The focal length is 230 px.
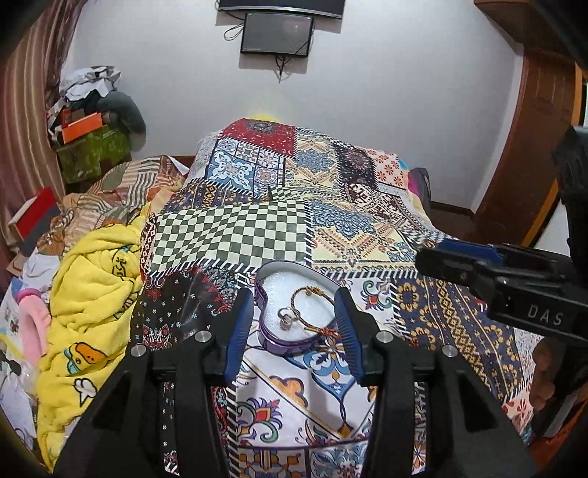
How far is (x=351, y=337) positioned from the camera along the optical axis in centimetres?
8.2

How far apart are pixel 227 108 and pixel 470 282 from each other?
1528 mm

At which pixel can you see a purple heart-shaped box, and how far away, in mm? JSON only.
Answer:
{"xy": [274, 340], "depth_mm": 187}

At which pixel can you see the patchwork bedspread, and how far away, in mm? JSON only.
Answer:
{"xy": [235, 235], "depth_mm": 298}

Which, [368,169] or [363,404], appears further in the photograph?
[368,169]

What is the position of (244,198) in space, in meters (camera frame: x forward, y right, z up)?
(0.523, -0.119, 0.093)

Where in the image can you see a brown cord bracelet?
(312,320)

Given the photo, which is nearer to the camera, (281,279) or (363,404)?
(363,404)

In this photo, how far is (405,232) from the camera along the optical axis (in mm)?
399

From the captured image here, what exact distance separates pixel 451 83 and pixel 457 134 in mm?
438

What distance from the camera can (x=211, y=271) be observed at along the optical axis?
0.861 ft

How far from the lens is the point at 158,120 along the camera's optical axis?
1.214 m

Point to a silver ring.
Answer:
(287, 317)

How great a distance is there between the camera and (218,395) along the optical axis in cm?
16.7

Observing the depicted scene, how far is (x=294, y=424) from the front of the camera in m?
0.144

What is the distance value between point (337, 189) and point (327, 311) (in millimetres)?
479

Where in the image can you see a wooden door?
(533, 147)

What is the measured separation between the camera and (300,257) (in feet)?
1.003

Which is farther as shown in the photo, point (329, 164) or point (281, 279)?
point (329, 164)

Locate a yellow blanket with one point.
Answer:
(92,287)

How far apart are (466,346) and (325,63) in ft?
4.916

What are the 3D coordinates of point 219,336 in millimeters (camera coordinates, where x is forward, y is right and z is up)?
(77, -29, -38)

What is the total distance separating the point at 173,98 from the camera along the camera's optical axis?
113.5cm
